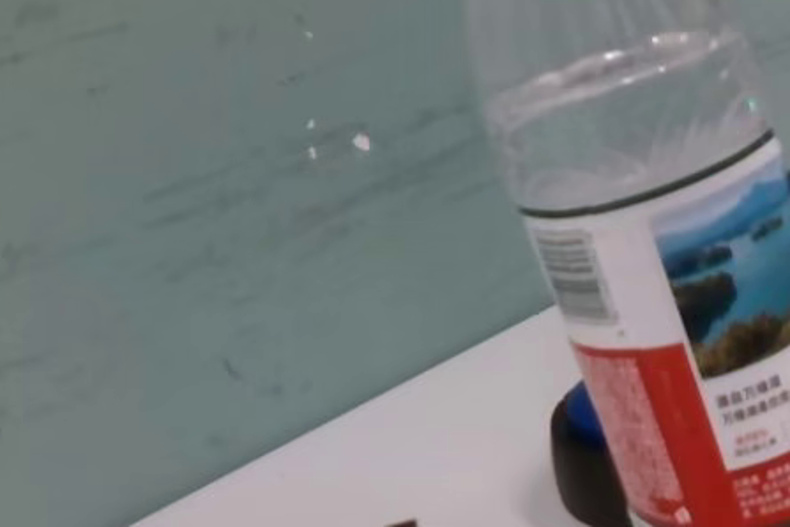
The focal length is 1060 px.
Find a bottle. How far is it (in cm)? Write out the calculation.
Location: (638, 149)
Opposite edges: (539, 256), (786, 175)
Size in the image = sqrt((786 - 539)^2 + (256 - 175)^2) = 260 px
Actual size: about 5.9 cm
Distance from the camera = focal length * actual size / size in the image = 1060 * 5.9 / 260 = 24.1 cm
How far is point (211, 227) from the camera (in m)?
0.507
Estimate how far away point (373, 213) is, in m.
0.537
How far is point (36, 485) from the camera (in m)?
0.493
